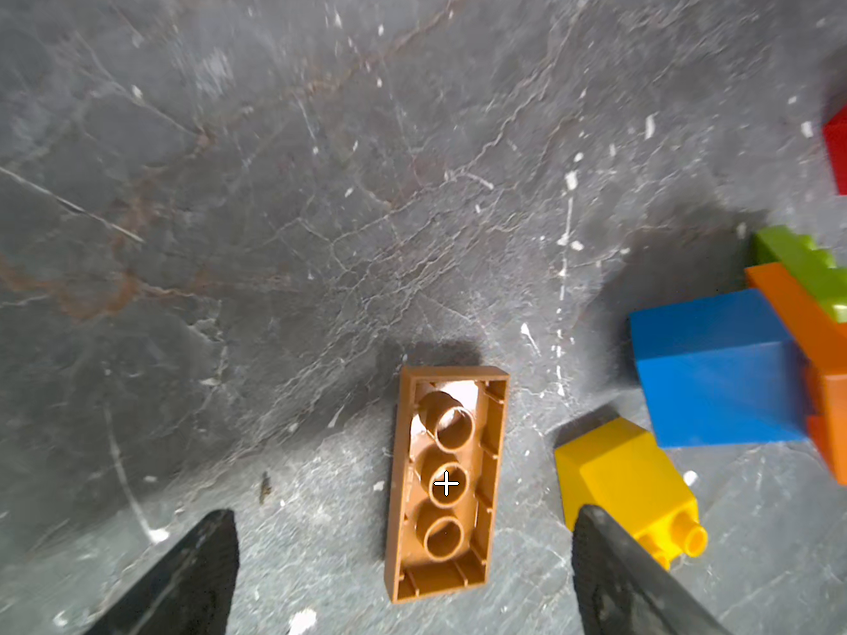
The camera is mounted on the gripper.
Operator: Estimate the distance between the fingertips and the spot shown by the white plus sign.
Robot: around 0.036 meters
